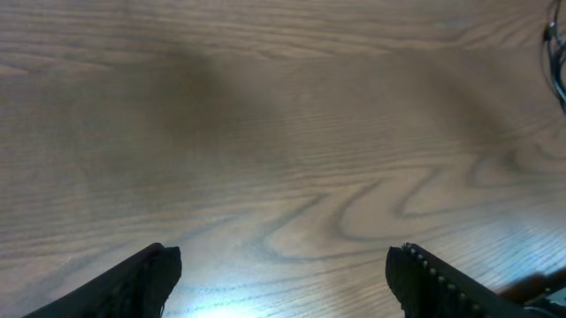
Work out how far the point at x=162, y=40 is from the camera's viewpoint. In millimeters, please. 327mm
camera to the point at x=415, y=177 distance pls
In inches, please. 15.6in
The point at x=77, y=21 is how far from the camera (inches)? 11.9in
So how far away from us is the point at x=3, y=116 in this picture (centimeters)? 26.8cm
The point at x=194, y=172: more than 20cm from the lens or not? yes
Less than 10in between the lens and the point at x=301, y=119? no
